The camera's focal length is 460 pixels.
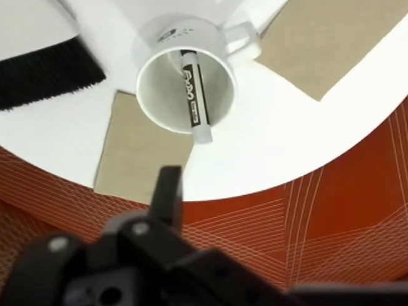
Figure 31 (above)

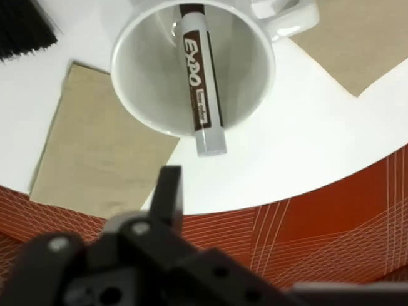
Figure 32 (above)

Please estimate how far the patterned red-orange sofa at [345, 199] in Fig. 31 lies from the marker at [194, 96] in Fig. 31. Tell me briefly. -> Approximately 0.721 m.
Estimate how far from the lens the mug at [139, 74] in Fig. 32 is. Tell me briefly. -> Close to 0.294 m.
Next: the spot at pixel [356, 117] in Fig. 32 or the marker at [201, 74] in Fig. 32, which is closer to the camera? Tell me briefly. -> The marker at [201, 74] in Fig. 32.
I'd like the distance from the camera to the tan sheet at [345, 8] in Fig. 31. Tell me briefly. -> Roughly 0.458 m.
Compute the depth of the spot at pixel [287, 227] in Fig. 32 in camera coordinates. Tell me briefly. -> About 1.007 m.
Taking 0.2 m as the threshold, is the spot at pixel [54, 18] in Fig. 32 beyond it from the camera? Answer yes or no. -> yes
